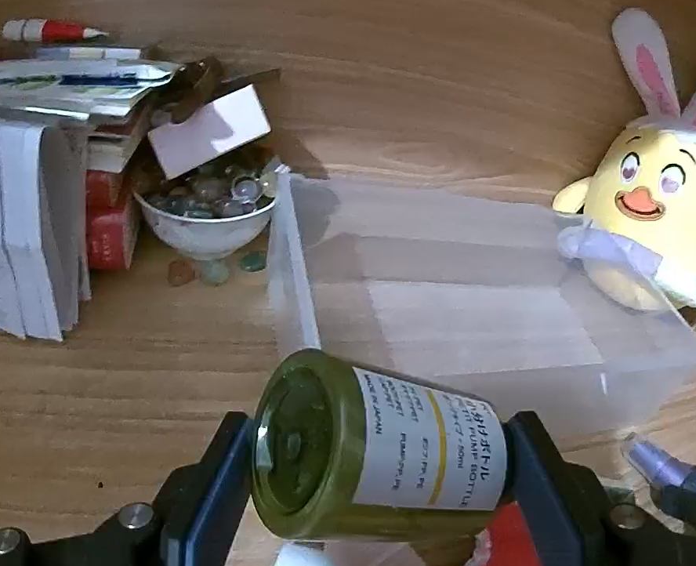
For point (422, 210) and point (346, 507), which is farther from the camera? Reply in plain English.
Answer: That would be point (422, 210).
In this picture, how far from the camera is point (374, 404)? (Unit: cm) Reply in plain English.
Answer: Roughly 8.9 centimeters.
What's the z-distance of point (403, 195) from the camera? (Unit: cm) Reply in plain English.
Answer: 30.9 centimeters, roughly.
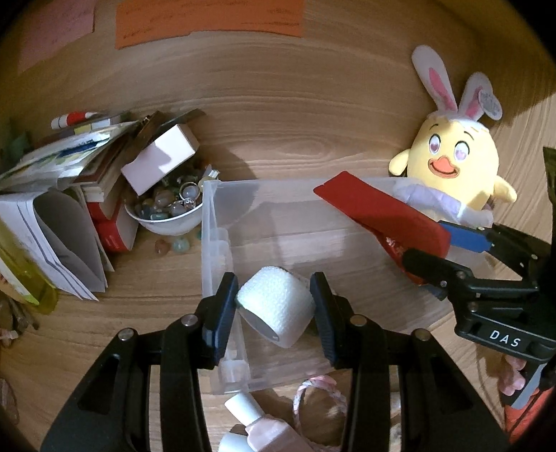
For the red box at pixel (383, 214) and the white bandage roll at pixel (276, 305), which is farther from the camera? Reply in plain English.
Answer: That would be the red box.
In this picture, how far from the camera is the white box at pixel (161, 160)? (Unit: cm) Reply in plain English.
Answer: Roughly 17.5 centimeters.
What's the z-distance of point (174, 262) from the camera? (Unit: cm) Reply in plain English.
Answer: 21.2 centimeters, roughly.
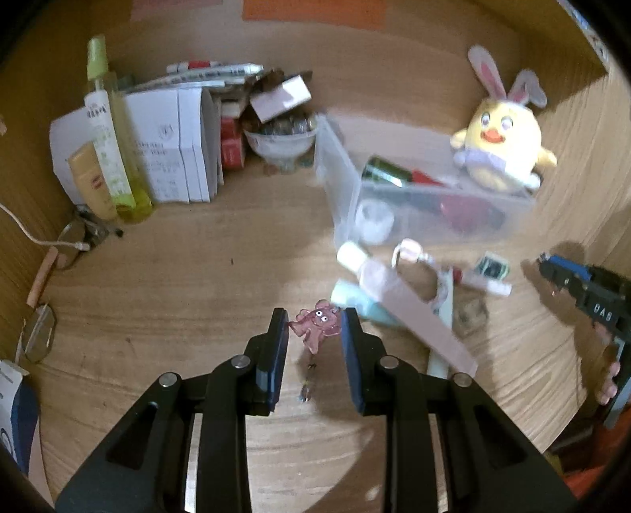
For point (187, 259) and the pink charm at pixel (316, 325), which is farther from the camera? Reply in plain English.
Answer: That would be point (187, 259).
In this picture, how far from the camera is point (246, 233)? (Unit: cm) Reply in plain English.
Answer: Roughly 23.0 centimeters.
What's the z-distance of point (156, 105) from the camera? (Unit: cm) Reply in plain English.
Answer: 16.2 centimeters, roughly.
